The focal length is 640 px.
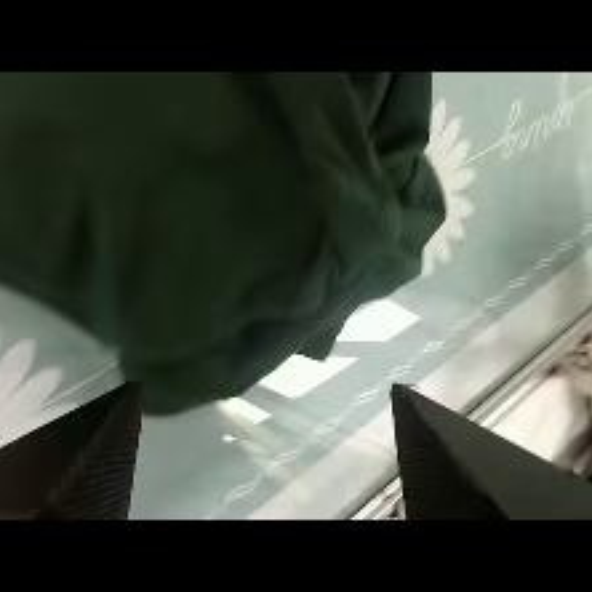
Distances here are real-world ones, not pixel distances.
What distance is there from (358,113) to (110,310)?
148 mm

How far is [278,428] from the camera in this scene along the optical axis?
0.38 m

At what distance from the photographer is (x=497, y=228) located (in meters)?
0.49

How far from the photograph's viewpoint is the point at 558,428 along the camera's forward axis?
0.58 m

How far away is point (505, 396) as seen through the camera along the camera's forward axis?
20.48 inches

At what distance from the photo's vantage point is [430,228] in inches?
11.33

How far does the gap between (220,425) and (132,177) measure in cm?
14.7

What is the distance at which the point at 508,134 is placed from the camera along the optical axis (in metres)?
0.48

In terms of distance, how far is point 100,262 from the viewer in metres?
0.29

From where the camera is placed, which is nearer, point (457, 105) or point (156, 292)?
point (156, 292)

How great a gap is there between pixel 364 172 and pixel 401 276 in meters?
0.07

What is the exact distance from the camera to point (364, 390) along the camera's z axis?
0.42 meters

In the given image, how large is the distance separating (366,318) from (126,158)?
19.5 centimetres

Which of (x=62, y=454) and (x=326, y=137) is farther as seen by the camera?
(x=326, y=137)

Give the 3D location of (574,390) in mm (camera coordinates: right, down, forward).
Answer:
(249, 85, 581)

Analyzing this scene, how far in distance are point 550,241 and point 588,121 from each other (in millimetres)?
105

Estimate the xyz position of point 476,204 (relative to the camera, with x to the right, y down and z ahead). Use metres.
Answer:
(0.130, -0.067, 0.469)

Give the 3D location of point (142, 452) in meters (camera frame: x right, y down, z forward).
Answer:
(-0.079, 0.081, 0.329)

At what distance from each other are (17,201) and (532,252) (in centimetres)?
39.7

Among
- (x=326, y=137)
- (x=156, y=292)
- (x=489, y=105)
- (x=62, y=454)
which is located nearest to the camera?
(x=62, y=454)

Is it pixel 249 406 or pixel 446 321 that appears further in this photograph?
pixel 446 321

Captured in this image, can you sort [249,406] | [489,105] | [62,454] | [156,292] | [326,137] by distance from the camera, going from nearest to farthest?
1. [62,454]
2. [326,137]
3. [156,292]
4. [249,406]
5. [489,105]

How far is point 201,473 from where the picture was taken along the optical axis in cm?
35.4
